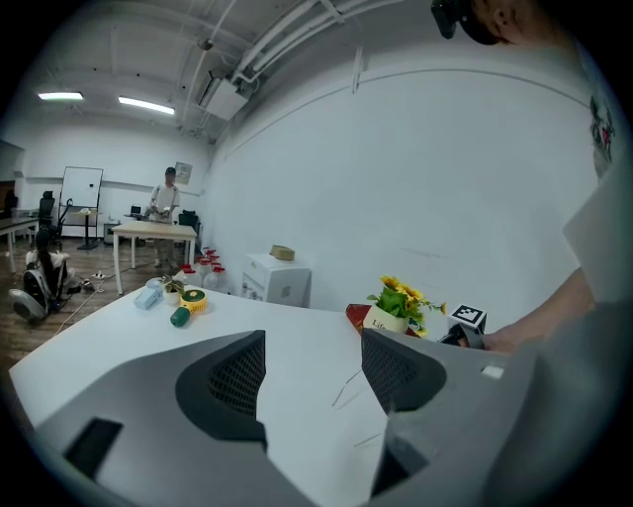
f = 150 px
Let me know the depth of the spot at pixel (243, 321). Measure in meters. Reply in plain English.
From the viewpoint of this photo, the spot at pixel (243, 321) is 0.395 meters away.
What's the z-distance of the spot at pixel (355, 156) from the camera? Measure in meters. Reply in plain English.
In this image, the depth of the spot at pixel (355, 156) is roughly 0.739 meters.
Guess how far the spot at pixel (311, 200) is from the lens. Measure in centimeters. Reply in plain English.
The depth of the spot at pixel (311, 200) is 93.8 centimeters.
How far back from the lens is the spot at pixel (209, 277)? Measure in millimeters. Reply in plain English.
The distance from the camera to the spot at pixel (209, 277) is 1389 millimeters.
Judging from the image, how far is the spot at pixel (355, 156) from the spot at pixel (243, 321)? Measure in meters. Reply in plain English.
distance from the spot at pixel (355, 156) to the spot at pixel (243, 321) is roughly 0.921 meters
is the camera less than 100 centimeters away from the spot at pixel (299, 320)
yes
